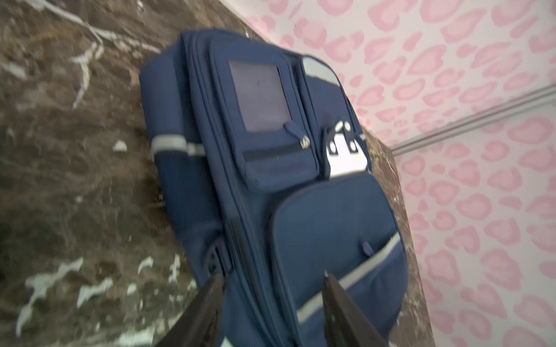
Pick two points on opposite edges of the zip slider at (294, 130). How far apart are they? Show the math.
Actual span ≈ 3.9 cm
Edges: (287, 122), (309, 147)
Apparent span = √((309 − 287)² + (147 − 122)²) = 33 px
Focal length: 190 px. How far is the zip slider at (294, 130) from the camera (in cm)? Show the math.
Distance = focal length × actual span / apparent span = 190 × 3.9 / 33 = 22.5 cm
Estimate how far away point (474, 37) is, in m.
0.399
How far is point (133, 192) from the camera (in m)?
0.177
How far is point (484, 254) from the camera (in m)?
0.518
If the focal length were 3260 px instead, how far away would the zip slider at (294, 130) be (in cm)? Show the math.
Distance = focal length × actual span / apparent span = 3260 × 3.9 / 33 = 385.3 cm
